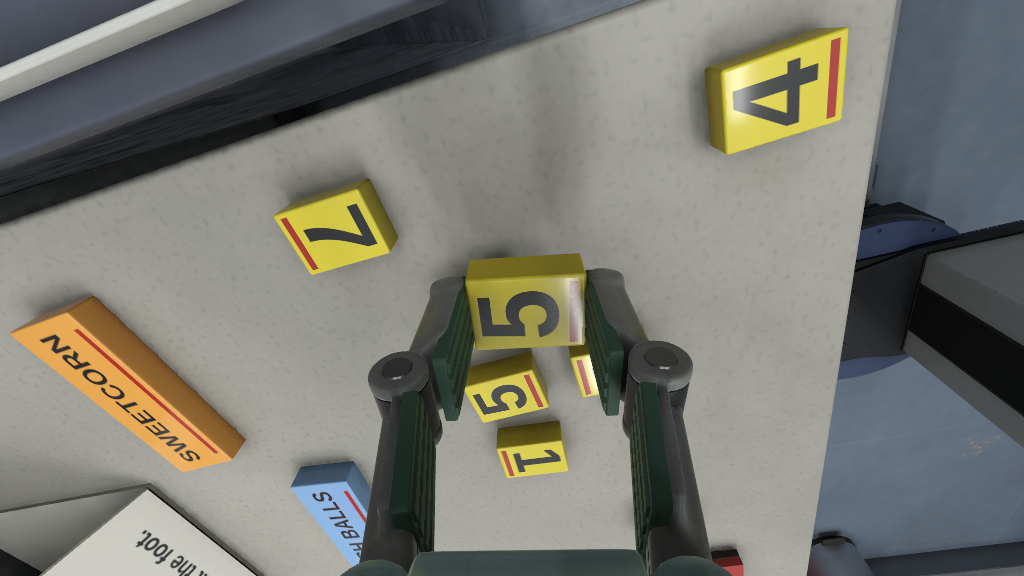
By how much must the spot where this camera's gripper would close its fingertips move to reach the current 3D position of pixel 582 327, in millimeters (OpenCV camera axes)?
(19, 2, 6)

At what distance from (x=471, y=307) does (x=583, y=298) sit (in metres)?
0.038

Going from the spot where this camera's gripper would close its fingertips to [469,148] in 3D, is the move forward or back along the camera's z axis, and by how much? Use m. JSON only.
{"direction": "forward", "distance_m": 0.032}

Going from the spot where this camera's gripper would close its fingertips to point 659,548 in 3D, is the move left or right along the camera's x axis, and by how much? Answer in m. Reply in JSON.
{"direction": "right", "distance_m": 0.020}

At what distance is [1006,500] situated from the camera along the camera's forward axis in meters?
1.685

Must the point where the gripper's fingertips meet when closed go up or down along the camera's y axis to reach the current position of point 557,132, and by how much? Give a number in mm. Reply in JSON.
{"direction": "up", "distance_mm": 75}

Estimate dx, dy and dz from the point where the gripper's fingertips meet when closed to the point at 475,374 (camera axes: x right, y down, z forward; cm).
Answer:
(-2.5, 3.5, 8.7)

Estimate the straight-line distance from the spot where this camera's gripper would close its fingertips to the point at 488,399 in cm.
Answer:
10.1

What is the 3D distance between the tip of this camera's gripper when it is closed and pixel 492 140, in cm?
8.0

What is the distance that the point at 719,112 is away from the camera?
0.485 feet

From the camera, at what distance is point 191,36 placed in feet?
0.433

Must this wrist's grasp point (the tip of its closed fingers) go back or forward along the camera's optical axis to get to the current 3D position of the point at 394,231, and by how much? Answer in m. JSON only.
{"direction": "forward", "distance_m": 0.050}

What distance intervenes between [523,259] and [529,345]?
31mm

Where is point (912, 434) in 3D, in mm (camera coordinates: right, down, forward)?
(1465, 536, 1486)

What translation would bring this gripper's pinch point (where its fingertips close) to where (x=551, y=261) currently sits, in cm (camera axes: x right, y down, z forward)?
(0.8, -2.1, 0.4)

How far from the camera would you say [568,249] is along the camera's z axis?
191mm

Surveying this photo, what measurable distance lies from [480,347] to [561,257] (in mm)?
44

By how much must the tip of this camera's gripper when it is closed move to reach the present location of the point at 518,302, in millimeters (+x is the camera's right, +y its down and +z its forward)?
(-3, -7, 1)

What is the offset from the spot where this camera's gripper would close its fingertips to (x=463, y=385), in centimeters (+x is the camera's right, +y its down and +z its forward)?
(-2.0, 1.8, -1.1)

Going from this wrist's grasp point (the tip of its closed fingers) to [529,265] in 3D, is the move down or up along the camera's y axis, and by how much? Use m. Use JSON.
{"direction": "up", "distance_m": 0.020}
